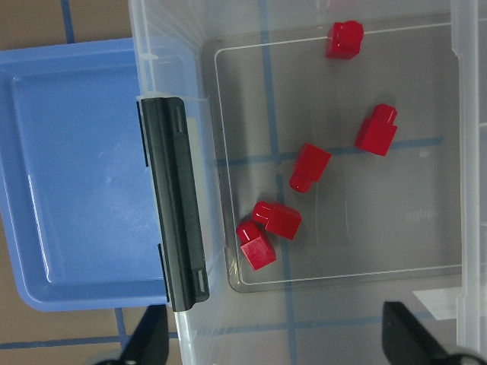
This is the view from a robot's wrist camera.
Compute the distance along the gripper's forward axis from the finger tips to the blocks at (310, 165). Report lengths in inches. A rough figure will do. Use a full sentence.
Looking down the gripper's axis, the fingertips are behind the blocks at (310, 165) by 10 in.
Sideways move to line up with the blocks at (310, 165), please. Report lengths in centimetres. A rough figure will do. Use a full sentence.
Measured sideways from the fingers, the position of the blocks at (310, 165) is 6 cm right.
